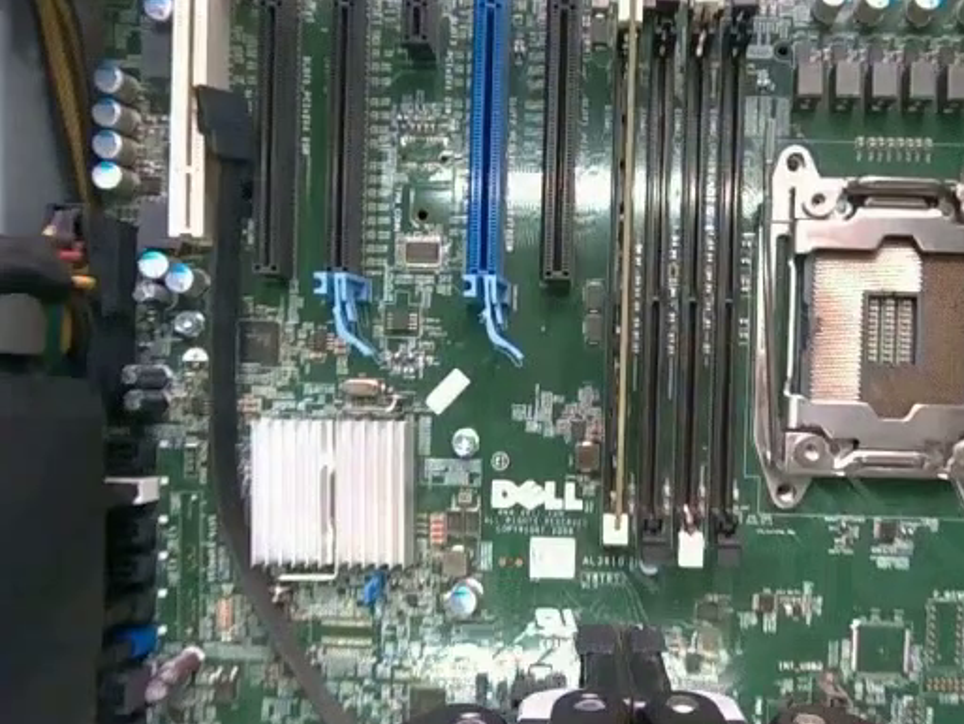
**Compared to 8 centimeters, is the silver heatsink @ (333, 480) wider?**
No

